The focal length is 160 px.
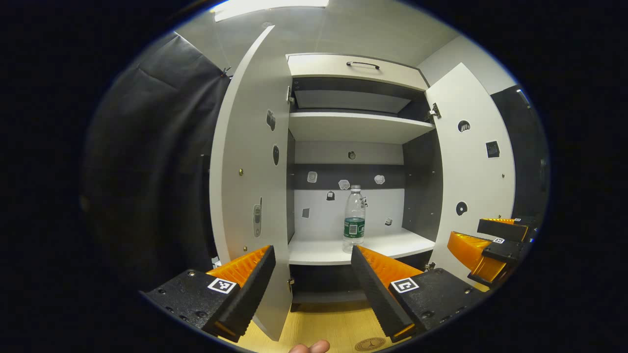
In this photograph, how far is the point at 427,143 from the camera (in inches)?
17.59

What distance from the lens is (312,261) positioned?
37.2cm

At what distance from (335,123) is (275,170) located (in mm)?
293

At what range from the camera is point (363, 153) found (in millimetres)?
650

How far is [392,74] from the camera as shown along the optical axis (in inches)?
14.60

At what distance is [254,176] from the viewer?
183 millimetres

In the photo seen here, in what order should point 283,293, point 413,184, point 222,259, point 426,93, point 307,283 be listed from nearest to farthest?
point 222,259, point 283,293, point 426,93, point 307,283, point 413,184

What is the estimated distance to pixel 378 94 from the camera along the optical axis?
48.0 centimetres

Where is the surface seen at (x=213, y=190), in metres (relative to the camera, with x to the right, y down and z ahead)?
(-0.082, 0.011, 0.110)

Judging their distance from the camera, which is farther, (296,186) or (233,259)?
(296,186)

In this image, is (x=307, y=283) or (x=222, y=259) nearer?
(x=222, y=259)

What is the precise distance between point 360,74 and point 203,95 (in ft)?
2.379

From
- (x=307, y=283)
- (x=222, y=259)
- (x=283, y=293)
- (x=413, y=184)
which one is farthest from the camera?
(x=413, y=184)

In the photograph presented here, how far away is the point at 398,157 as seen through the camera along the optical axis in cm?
64.6

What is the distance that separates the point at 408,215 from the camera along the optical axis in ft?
1.915

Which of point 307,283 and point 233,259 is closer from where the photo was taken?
point 233,259

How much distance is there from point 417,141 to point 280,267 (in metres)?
0.666

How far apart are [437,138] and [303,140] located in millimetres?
527

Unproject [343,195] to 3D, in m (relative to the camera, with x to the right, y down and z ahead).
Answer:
(0.128, 0.080, 0.647)

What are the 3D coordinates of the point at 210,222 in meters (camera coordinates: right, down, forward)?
(-0.512, 0.247, 0.635)

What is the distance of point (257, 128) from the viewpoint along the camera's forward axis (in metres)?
0.185

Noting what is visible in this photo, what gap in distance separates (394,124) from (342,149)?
268mm

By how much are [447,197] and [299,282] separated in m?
0.609
